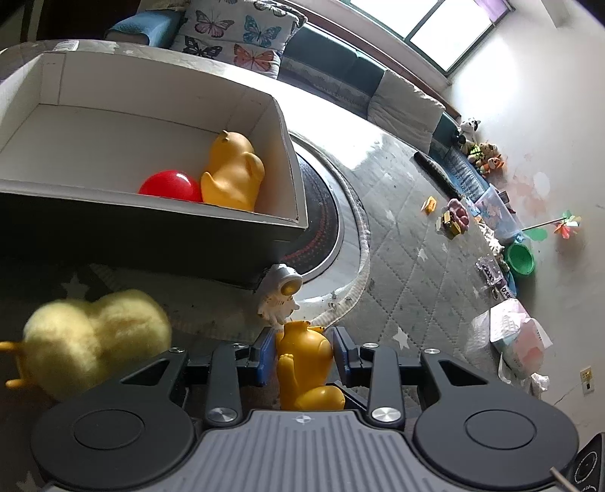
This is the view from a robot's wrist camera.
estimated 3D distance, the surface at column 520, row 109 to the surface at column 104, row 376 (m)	2.84
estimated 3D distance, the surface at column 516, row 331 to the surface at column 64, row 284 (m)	0.52
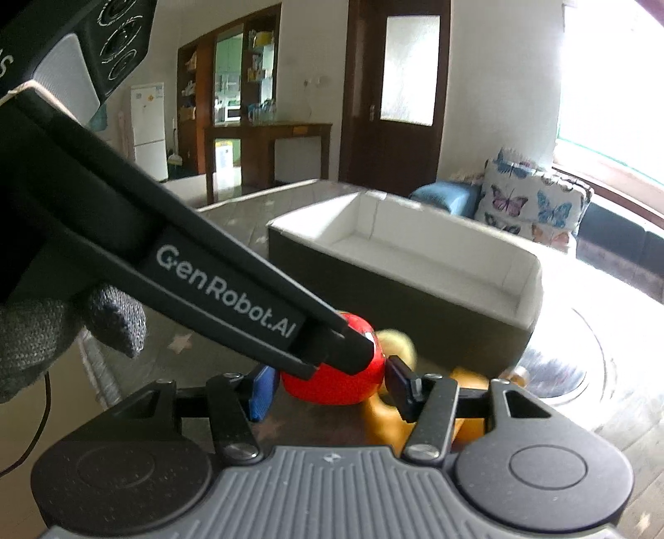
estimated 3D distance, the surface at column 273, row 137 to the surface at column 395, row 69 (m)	1.22
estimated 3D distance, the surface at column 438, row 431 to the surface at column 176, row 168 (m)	4.76
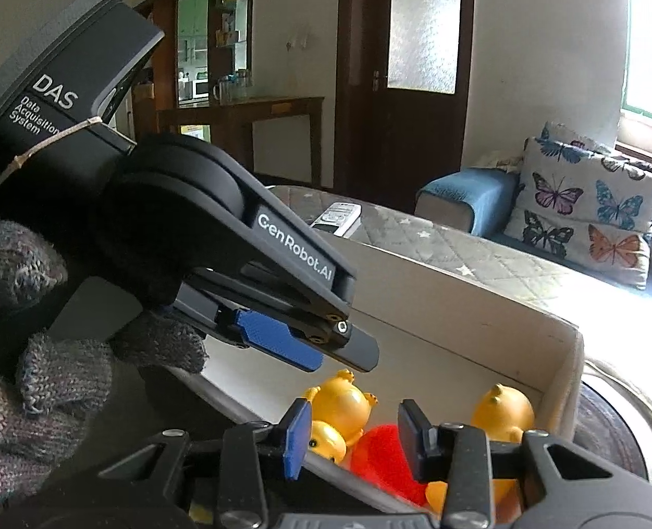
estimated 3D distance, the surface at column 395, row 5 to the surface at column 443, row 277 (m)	2.55
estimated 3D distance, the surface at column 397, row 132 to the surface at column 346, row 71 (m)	0.52
